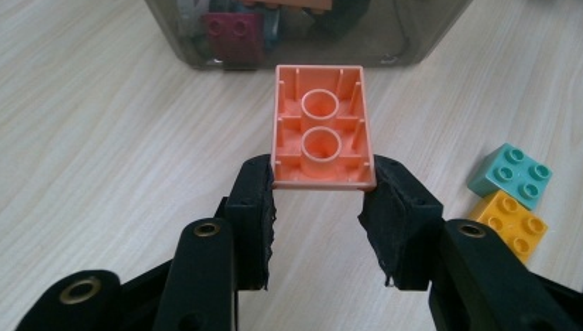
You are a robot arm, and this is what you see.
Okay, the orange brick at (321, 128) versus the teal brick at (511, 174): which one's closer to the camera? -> the orange brick
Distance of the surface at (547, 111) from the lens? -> roughly 22.6 cm
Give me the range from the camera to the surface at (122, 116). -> roughly 21.2 cm
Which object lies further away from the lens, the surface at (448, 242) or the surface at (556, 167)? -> the surface at (556, 167)
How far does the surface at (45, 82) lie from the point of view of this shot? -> roughly 22.1 cm
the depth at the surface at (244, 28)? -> roughly 18.8 cm
